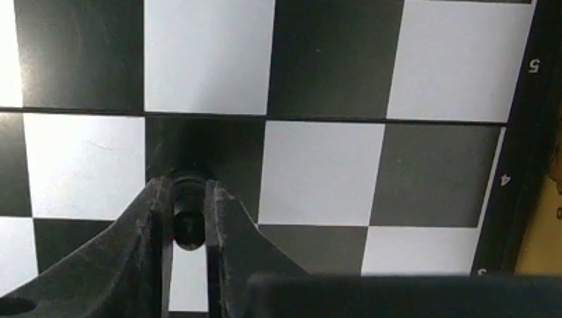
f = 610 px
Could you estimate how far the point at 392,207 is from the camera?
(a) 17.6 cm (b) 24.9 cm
a
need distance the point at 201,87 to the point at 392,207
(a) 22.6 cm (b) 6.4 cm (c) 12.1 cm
b
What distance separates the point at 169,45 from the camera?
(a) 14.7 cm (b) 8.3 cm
a
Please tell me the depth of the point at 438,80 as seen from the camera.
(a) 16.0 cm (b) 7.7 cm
a
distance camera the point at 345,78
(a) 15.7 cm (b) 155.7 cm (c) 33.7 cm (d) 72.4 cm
a
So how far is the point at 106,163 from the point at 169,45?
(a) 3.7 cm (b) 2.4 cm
a
